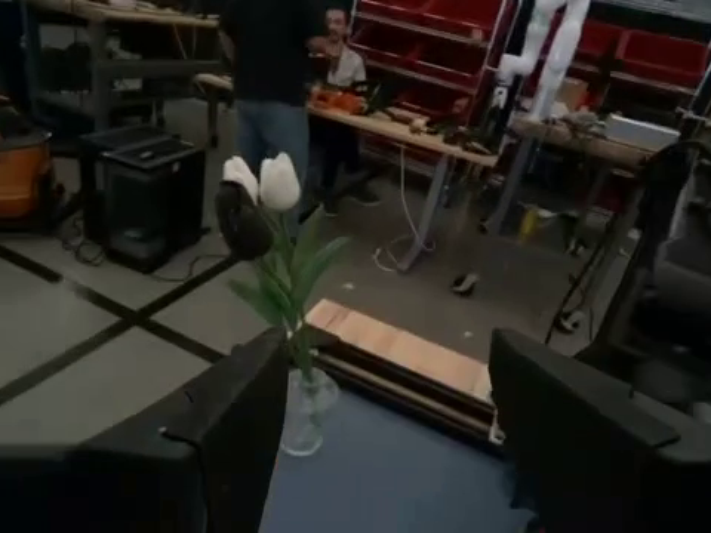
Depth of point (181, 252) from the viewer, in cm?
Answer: About 252.6 centimetres.
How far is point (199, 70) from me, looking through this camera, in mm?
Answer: About 3479 millimetres.
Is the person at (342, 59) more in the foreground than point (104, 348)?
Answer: No.
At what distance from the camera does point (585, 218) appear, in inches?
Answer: About 117.5 inches.
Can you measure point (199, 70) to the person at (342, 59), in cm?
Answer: About 106.0 centimetres.
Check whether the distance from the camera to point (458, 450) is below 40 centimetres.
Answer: No.
